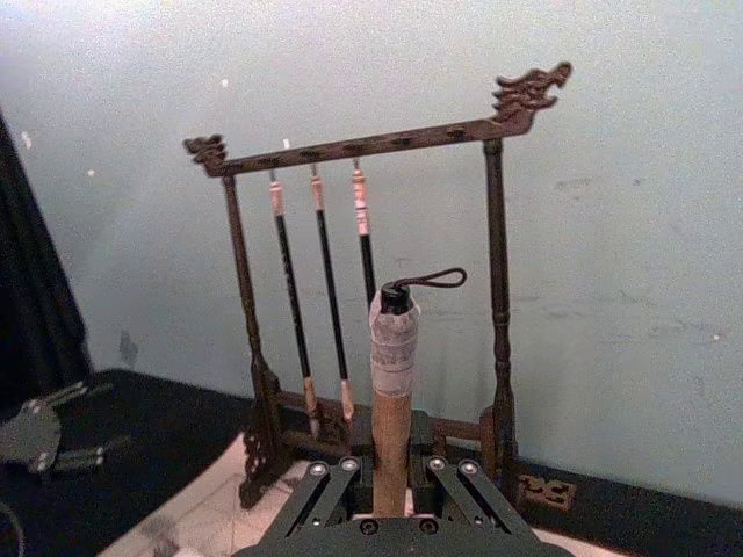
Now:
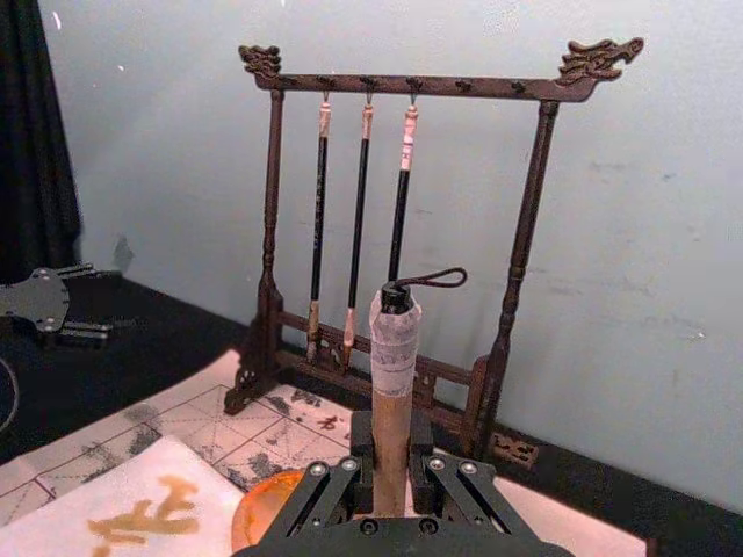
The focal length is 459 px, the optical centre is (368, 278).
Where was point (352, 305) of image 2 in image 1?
[344, 377]
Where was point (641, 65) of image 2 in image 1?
[582, 76]
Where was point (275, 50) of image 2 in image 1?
[218, 138]
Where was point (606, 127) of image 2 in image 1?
[563, 143]
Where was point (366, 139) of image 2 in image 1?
[320, 210]
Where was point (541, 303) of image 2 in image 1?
[541, 331]
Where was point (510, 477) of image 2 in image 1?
[548, 526]
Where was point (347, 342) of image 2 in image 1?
[348, 415]
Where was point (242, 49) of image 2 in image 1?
[187, 142]
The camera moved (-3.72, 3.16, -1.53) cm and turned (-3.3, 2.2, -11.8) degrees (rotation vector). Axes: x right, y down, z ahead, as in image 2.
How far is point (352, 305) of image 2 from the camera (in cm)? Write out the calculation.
Same point in image 1: (344, 377)
Lens distortion: small
With the camera's turn undone = (344, 377) rotated by (3.3, -2.2, 11.8) degrees = (310, 341)
Disparity in x = 310 − 352 = -42 px
Pixels from centre = 310 − 368 = -58 px
Depth = (focal length × move right − pixels from centre × move ahead) / disparity = (459 × (-3.72) − (-58) × (-1.53)) / (-42) = (-1707.48 − 88.74) / (-42) = -1796.22 / (-42) = 42.8 cm
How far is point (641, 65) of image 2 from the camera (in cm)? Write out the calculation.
Same point in image 1: (582, 76)
Lens distortion: small
With the camera's turn undone = (582, 76) rotated by (3.3, -2.2, 11.8) degrees = (605, 95)
Disparity in x = 605 − 641 = -36 px
Pixels from centre = 605 − 368 = 237 px
Depth = (focal length × move right − pixels from centre × move ahead) / disparity = (459 × (-3.72) − 237 × (-1.53)) / (-36) = (-1707.48 − (-362.61)) / (-36) = -1344.87 / (-36) = 37.4 cm
